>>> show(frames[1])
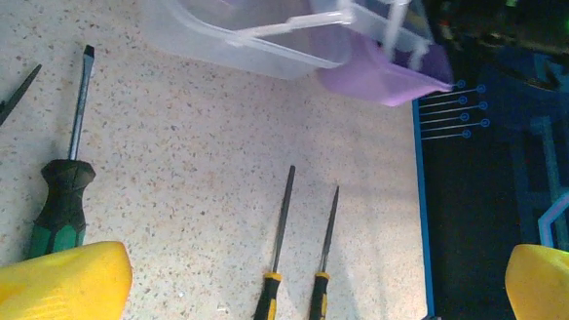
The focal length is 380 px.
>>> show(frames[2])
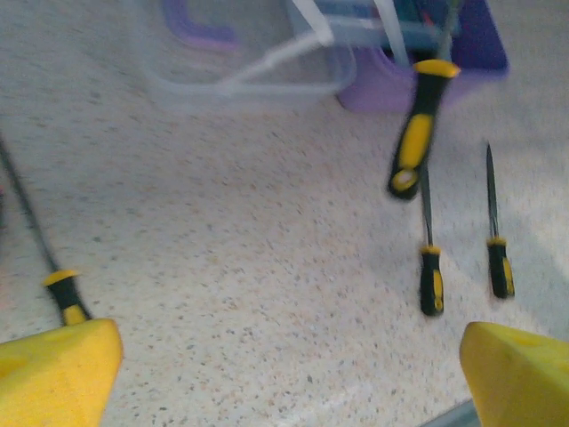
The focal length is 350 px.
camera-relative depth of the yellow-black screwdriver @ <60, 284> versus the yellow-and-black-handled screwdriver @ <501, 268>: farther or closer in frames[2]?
closer
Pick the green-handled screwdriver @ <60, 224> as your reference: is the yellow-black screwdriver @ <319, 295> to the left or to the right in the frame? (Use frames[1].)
right
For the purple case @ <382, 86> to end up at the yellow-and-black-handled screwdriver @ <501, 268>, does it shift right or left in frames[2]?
right
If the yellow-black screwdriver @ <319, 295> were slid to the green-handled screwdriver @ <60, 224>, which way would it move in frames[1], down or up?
up
